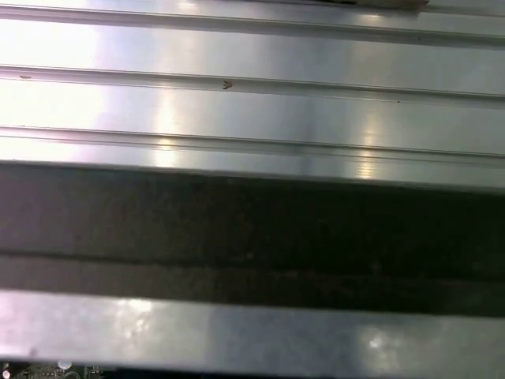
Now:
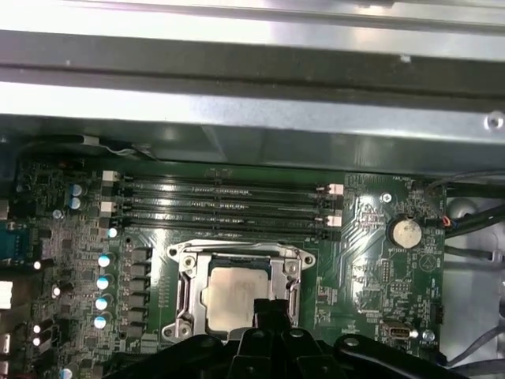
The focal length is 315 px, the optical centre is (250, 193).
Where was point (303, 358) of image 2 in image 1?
on the gripper
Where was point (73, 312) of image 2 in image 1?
out of view
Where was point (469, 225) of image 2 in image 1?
out of view
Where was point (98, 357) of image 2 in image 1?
out of view
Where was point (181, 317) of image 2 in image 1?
out of view
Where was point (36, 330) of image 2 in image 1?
out of view
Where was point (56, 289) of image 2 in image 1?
[3, 373]
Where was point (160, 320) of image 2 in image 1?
out of view
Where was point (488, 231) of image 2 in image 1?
out of view
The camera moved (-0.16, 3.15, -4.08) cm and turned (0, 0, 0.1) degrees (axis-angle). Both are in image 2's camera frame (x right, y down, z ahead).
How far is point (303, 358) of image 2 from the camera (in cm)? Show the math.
Match in image 1: it moves with the camera, so can't triangulate
Estimated depth ≈ 9.8 cm
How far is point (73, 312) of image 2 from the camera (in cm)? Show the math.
Match in image 1: out of view, so can't triangulate
Estimated depth ≈ 21.5 cm
